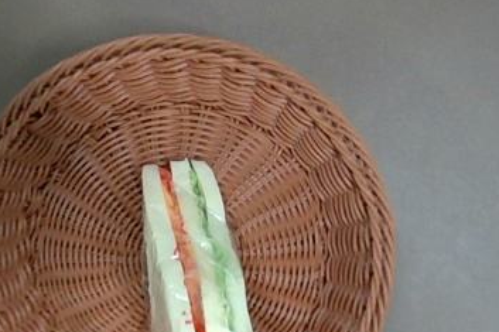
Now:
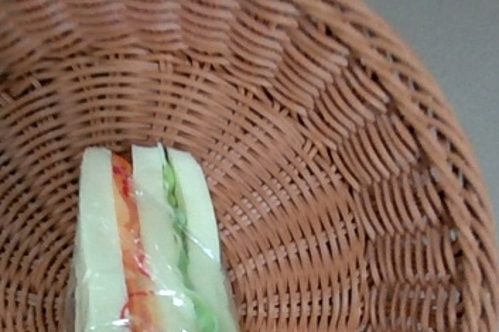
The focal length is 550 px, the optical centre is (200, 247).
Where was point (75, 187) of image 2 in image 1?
[139, 189]
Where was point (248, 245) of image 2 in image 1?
[246, 212]
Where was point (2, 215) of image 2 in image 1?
[97, 210]
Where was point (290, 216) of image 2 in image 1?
[270, 192]
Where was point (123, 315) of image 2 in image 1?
[175, 254]
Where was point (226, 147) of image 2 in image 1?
[226, 155]
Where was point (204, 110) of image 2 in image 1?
[210, 134]
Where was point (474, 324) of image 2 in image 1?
[378, 244]
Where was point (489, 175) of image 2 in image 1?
[396, 152]
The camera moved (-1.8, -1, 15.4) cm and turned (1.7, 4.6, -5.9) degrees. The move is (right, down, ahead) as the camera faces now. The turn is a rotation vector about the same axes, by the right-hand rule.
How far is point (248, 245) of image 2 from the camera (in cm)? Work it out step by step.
Match in image 1: (246, 212)
Lens distortion: small
Corrected for the turn = (246, 212) rotated by (-1.7, -4.6, 5.9) degrees = (204, 231)
Disparity in x = 204 - 248 = -44 px
Pixels from centre = 204 - 200 = 4 px
Depth = (focal length · move right - pixels from centre · move ahead) / disparity = (550 · (-1.8) - 4 · 15.4) / (-44) = (-990 - 61.6) / (-44) = -1051.6 / (-44) = 23.9 cm
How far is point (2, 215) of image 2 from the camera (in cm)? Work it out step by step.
Match in image 1: (97, 210)
Lens distortion: small
Corrected for the turn = (97, 210) rotated by (-1.7, -4.6, 5.9) degrees = (54, 213)
Disparity in x = 54 - 2 = 52 px
Pixels from centre = 54 - 200 = -146 px
Depth = (focal length · move right - pixels from centre · move ahead) / disparity = (550 · (-1.8) - (-146) · 15.4) / 52 = (-990 - (-2248.4)) / 52 = 1258.4 / 52 = 24.2 cm
